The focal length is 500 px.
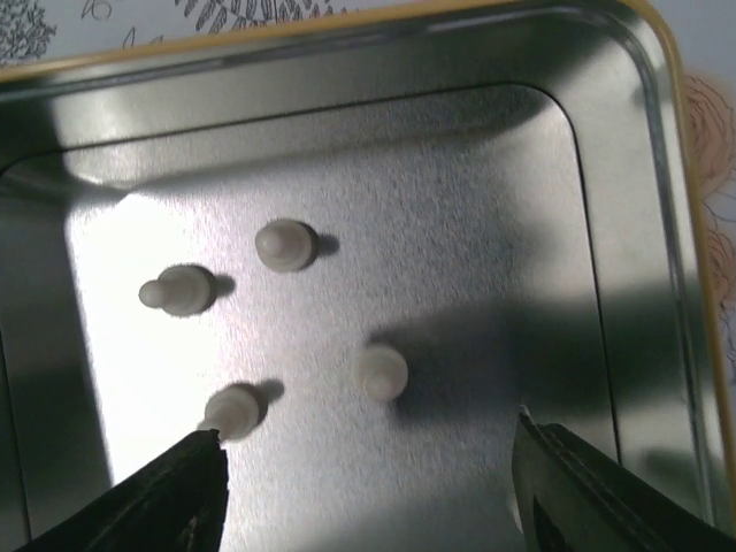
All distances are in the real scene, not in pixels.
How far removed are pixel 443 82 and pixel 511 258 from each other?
0.055 metres

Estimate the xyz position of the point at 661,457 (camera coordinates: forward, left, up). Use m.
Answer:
(0.124, -0.075, -0.046)

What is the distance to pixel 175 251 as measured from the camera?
150 mm

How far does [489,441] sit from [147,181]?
0.130 m

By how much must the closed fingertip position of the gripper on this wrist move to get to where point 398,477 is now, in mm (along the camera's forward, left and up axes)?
(54, -7, -26)

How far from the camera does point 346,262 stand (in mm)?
149

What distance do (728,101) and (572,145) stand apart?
51 mm

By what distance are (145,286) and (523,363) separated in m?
0.109

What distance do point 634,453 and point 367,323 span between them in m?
0.087

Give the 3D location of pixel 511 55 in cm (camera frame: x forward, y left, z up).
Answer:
(12.4, -3.6, 5.6)

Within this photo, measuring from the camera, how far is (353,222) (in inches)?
5.85

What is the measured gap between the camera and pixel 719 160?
14.9cm

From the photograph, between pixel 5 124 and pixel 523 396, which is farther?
pixel 523 396

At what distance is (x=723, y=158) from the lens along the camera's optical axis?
0.489 feet

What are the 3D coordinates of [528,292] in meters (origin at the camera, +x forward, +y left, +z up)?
(0.147, -0.048, -0.005)

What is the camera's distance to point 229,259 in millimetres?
150

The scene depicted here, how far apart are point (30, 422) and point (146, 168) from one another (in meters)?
0.086

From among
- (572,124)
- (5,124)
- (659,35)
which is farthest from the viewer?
(572,124)

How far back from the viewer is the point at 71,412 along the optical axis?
15.1cm

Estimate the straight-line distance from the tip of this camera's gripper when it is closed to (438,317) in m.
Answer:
0.061

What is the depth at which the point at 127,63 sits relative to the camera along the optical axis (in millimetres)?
100

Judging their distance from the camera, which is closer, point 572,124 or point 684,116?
point 684,116

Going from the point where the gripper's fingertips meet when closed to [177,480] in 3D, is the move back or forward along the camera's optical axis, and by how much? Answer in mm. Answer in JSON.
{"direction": "back", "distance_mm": 20}

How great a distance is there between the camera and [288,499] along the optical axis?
15.0 centimetres

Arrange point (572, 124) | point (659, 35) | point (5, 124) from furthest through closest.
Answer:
1. point (572, 124)
2. point (5, 124)
3. point (659, 35)

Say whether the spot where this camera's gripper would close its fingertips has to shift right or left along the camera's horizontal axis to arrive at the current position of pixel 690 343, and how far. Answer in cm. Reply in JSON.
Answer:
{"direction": "right", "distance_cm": 6.5}

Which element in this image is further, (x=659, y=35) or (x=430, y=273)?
(x=430, y=273)
